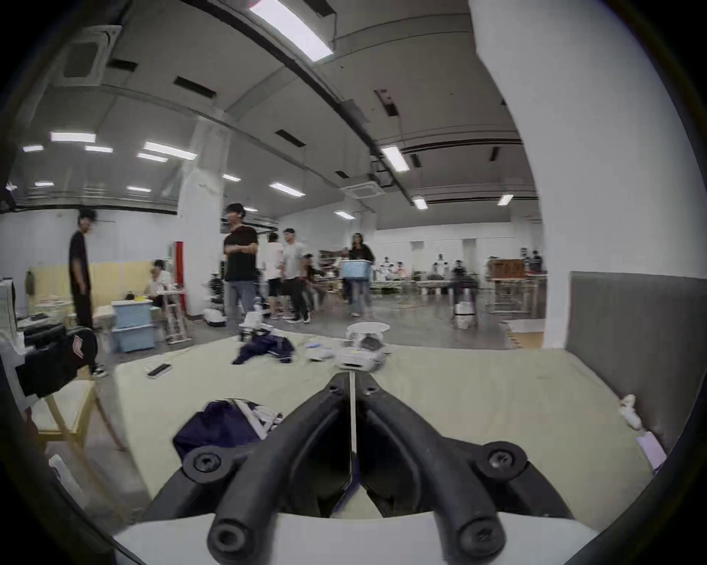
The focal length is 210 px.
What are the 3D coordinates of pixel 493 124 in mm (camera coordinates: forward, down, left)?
(3811, -4423, -3891)

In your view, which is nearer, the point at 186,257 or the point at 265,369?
the point at 265,369

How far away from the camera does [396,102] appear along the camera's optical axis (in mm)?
4020

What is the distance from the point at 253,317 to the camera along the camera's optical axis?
1222mm

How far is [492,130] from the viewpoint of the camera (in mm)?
3931

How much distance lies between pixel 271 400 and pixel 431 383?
54.0 centimetres

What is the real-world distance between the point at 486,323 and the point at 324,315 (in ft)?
10.425

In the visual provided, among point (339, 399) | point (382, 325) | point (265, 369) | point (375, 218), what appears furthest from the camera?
point (375, 218)

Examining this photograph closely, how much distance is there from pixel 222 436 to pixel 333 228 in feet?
27.686

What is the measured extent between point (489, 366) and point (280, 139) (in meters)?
7.141

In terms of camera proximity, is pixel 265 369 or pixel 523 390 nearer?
pixel 523 390

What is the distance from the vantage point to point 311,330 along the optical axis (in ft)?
10.735

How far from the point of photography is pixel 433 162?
647.2 centimetres

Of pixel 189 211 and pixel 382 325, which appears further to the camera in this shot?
pixel 189 211

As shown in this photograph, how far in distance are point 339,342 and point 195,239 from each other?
430.4cm

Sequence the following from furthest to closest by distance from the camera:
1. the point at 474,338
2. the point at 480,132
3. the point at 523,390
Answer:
the point at 480,132, the point at 474,338, the point at 523,390

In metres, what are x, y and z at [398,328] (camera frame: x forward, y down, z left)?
(3.213, 0.712, -0.713)

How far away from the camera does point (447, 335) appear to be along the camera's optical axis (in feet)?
8.749

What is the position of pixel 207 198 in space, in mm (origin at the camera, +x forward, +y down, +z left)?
(3733, -1922, 3283)

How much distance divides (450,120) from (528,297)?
4928 mm

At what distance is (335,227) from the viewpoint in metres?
8.315

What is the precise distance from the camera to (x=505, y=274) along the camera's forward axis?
3.432 metres

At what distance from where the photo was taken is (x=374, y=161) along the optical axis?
5.263 meters
